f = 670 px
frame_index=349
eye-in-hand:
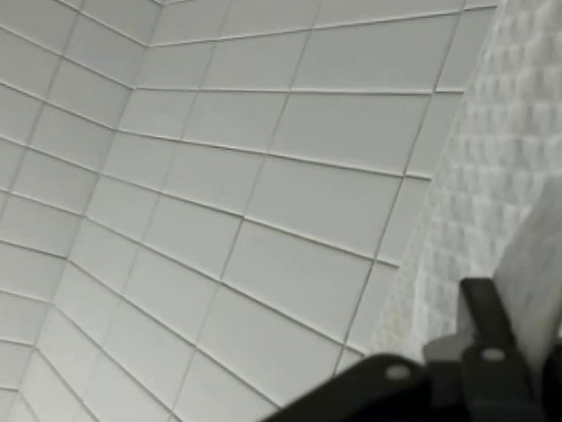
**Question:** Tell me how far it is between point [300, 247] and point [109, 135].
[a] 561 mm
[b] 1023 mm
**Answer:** [a] 561 mm

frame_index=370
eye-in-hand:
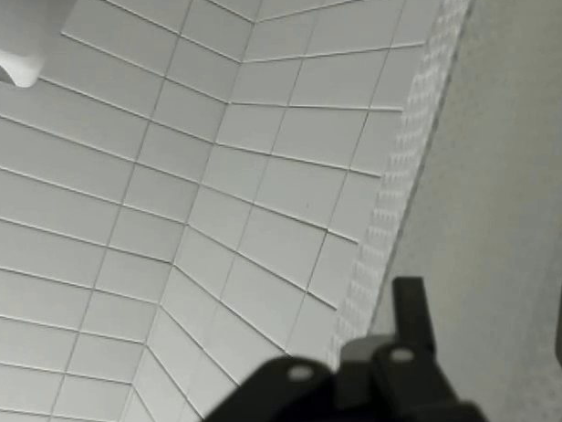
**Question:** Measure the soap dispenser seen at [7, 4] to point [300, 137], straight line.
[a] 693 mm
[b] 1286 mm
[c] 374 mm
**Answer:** [c] 374 mm

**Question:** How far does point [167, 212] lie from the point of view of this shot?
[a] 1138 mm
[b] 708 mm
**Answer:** [a] 1138 mm

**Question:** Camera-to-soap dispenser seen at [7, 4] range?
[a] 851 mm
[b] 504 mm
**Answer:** [a] 851 mm

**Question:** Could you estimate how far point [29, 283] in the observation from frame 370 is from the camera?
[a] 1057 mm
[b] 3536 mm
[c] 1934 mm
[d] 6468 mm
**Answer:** [a] 1057 mm

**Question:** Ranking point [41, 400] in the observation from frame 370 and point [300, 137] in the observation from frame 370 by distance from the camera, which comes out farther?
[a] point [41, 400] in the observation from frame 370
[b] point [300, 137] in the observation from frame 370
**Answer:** [a] point [41, 400] in the observation from frame 370

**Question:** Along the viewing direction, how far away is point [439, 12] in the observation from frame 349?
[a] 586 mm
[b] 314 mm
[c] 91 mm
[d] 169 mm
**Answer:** [a] 586 mm

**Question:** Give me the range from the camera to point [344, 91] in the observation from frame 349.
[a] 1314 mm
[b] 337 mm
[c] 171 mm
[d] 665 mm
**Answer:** [d] 665 mm

